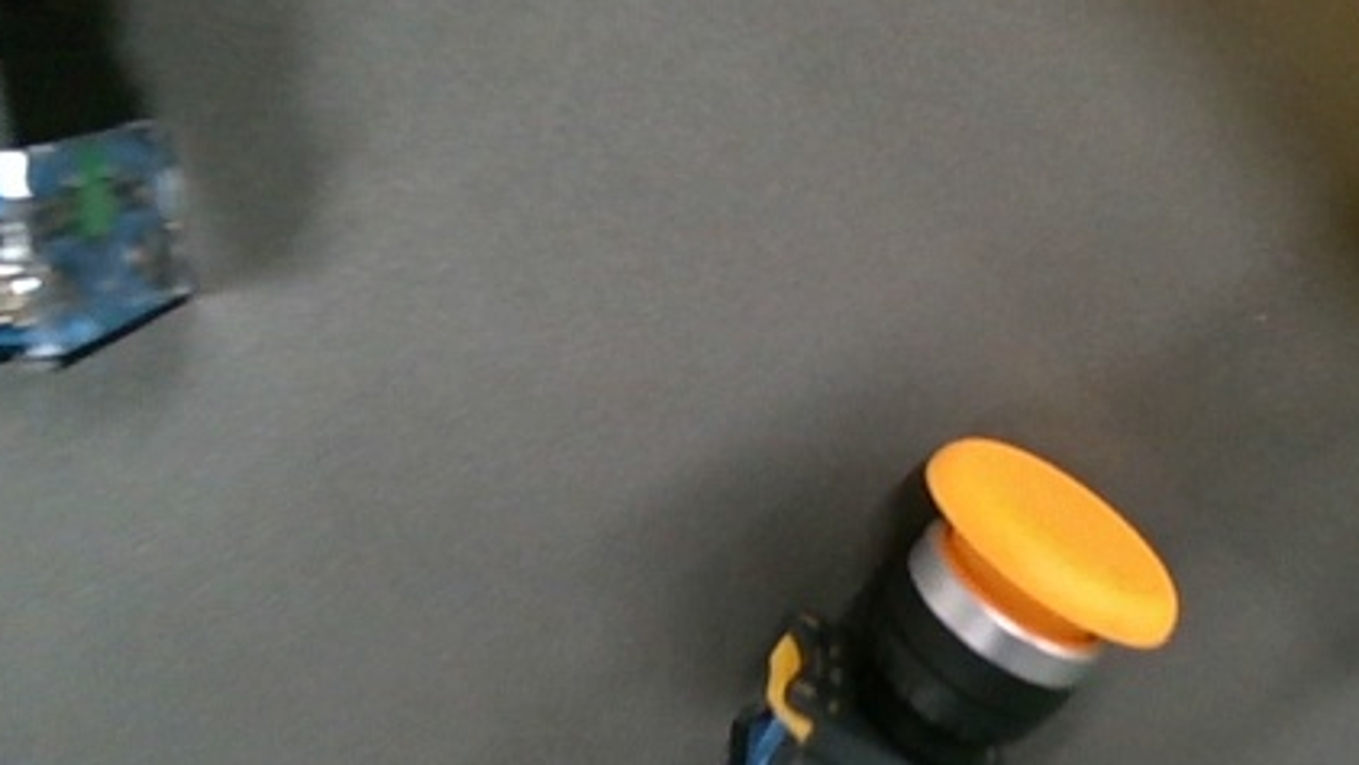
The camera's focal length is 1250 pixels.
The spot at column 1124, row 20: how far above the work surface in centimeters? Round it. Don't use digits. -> Zero centimetres.
